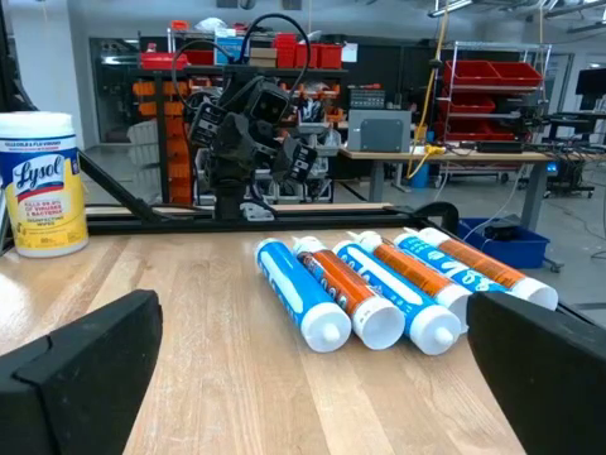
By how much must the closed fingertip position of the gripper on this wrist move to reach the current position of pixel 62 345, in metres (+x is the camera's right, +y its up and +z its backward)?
(-0.044, -0.001, 0.043)

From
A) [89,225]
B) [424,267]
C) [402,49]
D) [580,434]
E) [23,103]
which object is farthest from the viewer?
[402,49]

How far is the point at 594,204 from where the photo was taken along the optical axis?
13.887 ft

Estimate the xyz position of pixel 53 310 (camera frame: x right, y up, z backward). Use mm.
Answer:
(-291, -97, -457)

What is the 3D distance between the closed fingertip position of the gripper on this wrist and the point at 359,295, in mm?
333

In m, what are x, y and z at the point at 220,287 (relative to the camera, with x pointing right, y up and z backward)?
(-0.109, -0.079, -0.534)

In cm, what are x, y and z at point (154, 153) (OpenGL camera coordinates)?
(-99.3, 49.4, -268.1)

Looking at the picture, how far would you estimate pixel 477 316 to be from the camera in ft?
0.334

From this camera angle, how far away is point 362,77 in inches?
179.86

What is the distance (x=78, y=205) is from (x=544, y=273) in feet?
9.049

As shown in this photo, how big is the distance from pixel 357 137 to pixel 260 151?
1823 mm

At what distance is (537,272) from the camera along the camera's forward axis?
2658 millimetres

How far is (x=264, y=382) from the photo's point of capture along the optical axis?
36.3 centimetres

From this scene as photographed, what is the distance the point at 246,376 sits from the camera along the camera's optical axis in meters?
0.369

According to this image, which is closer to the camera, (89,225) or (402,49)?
(89,225)

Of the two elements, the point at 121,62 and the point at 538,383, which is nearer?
the point at 538,383

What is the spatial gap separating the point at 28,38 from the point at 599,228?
6.103 m

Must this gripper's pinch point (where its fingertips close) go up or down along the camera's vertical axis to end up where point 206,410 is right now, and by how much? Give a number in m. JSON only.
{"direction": "down", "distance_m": 0.128}

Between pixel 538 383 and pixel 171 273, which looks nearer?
pixel 538 383

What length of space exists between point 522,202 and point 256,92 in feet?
12.358

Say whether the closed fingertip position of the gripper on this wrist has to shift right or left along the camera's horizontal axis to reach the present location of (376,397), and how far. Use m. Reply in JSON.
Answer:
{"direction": "right", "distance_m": 0.060}

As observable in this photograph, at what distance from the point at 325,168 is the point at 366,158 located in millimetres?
236

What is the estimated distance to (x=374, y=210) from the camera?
844mm

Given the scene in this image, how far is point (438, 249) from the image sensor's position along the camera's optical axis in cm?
56.8

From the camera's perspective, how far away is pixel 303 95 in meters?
2.197

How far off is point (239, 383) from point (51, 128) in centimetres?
45.6

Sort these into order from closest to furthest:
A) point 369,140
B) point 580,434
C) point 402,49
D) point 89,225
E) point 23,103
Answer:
point 580,434
point 23,103
point 89,225
point 369,140
point 402,49
